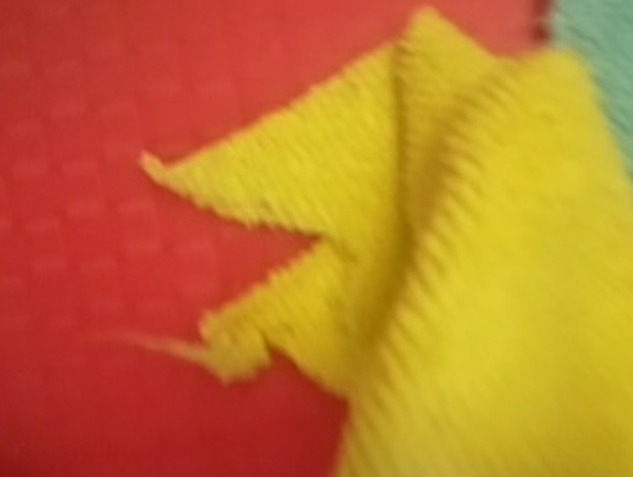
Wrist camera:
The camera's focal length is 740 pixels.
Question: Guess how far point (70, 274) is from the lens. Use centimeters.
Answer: Point (70, 274) sits about 12.3 centimeters away.

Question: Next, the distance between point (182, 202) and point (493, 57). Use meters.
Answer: Roughly 0.052 meters in a straight line.

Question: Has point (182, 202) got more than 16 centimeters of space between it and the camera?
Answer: no

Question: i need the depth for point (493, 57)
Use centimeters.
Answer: About 11.1 centimeters.

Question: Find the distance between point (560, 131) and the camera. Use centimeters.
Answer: I'd estimate 10.1 centimeters.

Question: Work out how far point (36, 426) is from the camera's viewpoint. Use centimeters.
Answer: Point (36, 426) sits about 12.3 centimeters away.

